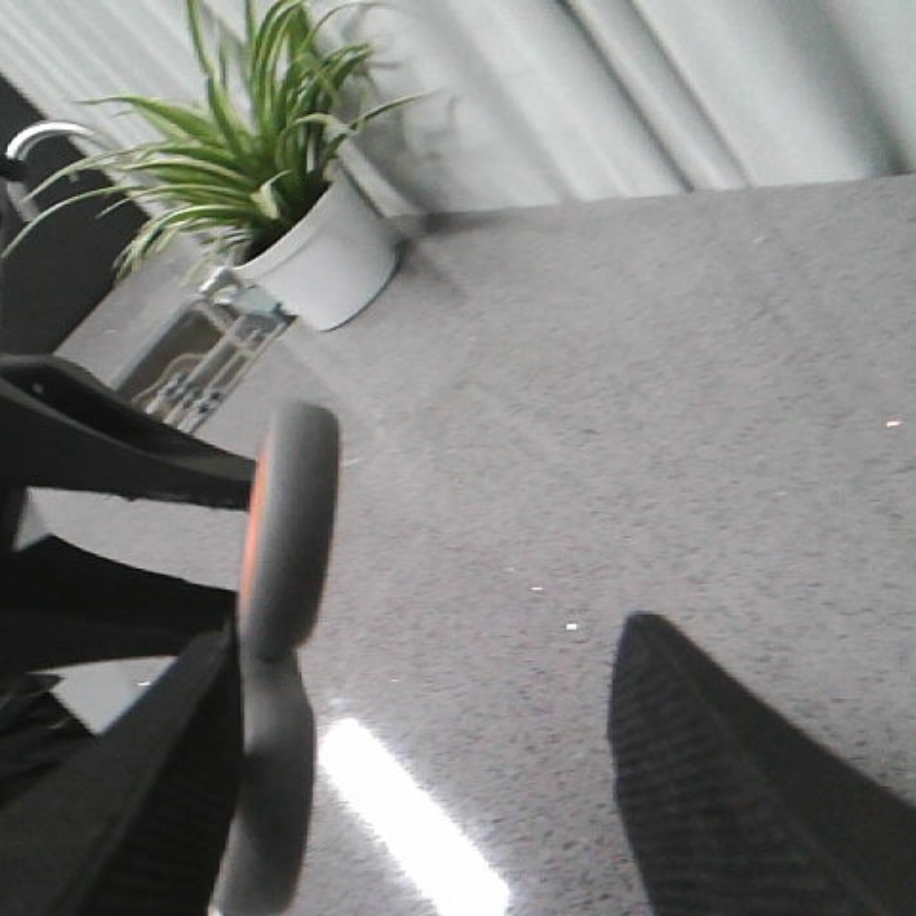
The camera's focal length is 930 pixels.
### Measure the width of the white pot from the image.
16.0cm

